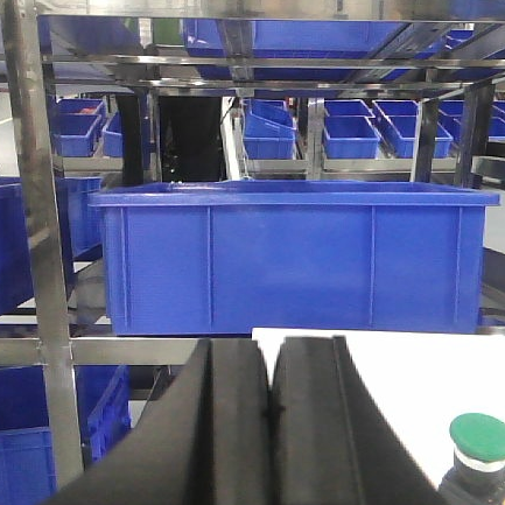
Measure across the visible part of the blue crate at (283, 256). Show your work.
True span ~ 43.5 cm
Edges: (106, 258), (481, 255)
Span in the image = sqrt((481 - 106)**2 + (258 - 255)**2) = 375 px
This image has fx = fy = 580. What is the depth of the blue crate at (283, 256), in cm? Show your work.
Distance = focal length * true span / span in the image = 580 * 43.5 / 375 = 67.3 cm
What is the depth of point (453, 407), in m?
0.471
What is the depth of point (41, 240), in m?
0.646
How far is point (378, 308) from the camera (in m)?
0.679
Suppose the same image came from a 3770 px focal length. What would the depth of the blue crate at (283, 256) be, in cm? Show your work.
Distance = focal length * true span / span in the image = 3770 * 43.5 / 375 = 437.3 cm
